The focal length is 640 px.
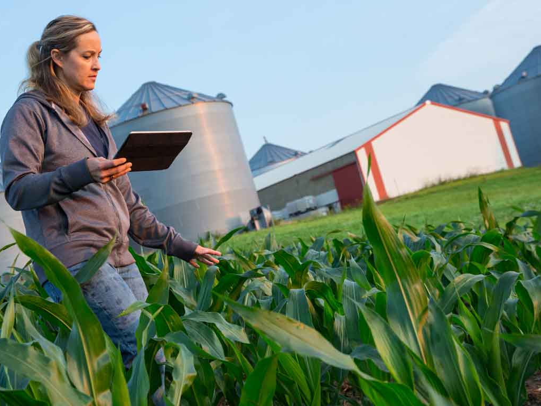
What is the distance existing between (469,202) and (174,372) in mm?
12814

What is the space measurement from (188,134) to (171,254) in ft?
1.70

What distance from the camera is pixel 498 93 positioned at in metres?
33.7

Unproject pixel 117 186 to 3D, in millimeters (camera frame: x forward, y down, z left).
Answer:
(2319, -59, 560)

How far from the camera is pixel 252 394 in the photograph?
1310mm

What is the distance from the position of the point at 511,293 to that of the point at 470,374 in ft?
2.74

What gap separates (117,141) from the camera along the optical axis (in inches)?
783

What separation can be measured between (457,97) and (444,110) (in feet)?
29.7

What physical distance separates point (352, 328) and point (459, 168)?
89.7 ft

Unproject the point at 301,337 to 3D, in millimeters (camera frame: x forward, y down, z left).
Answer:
(1130, 236, -54)

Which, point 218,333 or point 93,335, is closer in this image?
point 93,335

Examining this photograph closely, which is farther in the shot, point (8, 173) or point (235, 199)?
point (235, 199)

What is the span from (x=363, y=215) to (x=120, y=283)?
3.18 ft

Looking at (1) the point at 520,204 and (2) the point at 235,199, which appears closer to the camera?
(1) the point at 520,204

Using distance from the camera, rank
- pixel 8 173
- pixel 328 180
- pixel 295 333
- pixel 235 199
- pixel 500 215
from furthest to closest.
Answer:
pixel 328 180 → pixel 235 199 → pixel 500 215 → pixel 8 173 → pixel 295 333

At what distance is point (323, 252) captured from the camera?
3285 mm

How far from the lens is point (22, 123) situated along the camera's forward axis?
6.38ft

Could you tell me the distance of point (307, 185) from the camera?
27470 mm

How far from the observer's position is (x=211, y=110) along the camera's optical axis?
2014 centimetres

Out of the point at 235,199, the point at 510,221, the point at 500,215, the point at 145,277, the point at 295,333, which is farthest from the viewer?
the point at 235,199

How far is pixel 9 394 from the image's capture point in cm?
119

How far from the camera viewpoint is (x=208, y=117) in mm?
19914

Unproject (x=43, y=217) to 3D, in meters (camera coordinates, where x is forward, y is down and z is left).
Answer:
(1.96, 0.04, 0.71)
